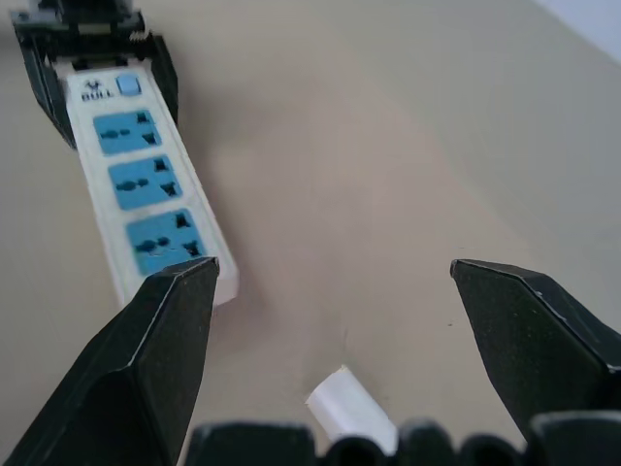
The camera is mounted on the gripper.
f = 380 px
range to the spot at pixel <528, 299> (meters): 0.071
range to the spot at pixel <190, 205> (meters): 0.222
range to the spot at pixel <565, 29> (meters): 0.526
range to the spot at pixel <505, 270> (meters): 0.082
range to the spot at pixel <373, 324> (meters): 0.237
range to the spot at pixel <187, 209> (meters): 0.220
